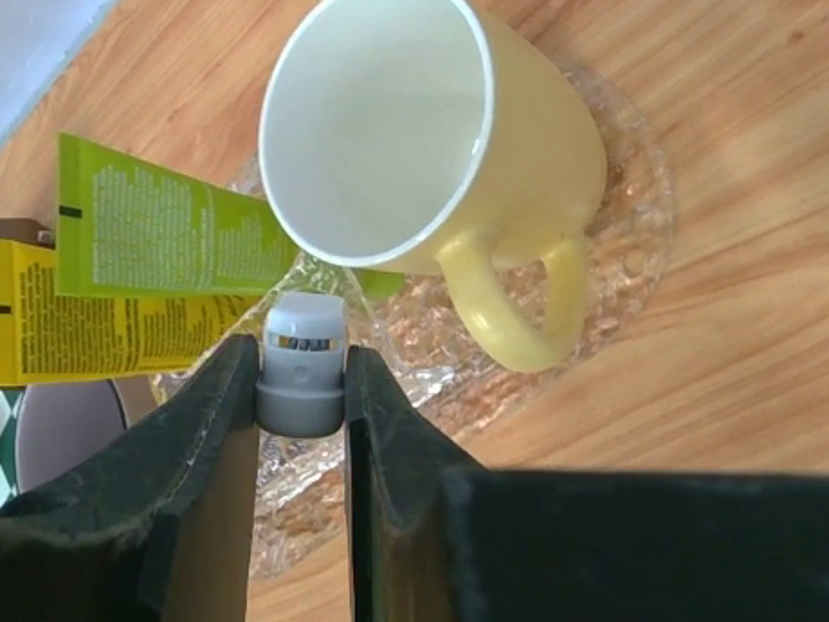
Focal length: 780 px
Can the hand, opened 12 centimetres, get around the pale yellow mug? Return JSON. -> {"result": true}
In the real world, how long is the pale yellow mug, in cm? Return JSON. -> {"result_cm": 11.2}
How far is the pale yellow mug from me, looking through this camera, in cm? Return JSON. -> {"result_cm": 28.1}
